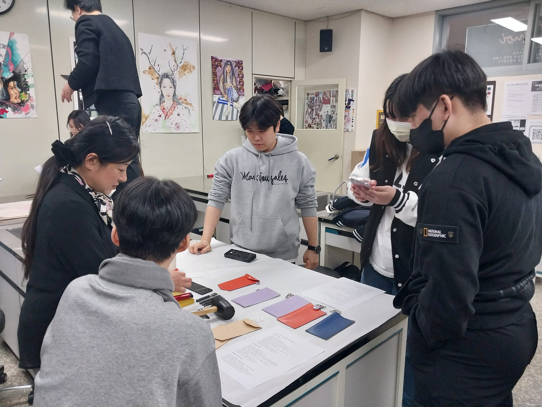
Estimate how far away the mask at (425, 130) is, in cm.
110.0
